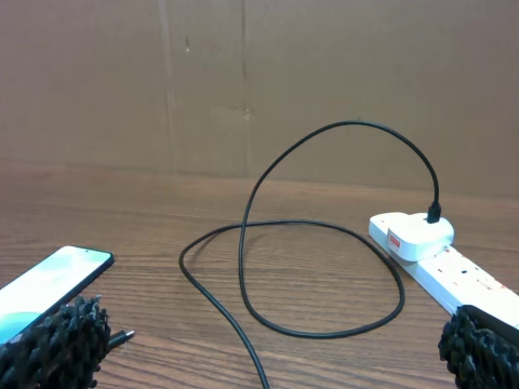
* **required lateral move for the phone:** Left.
